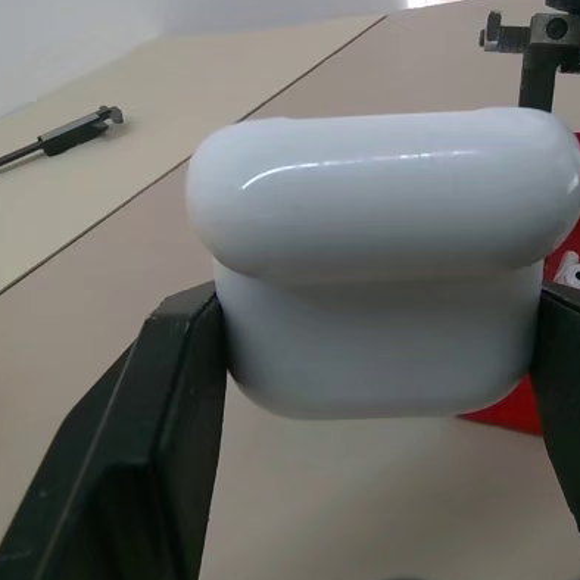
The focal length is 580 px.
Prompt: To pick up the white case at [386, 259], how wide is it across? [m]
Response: 0.047 m.

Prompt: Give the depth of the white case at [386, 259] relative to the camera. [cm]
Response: 7.5 cm.

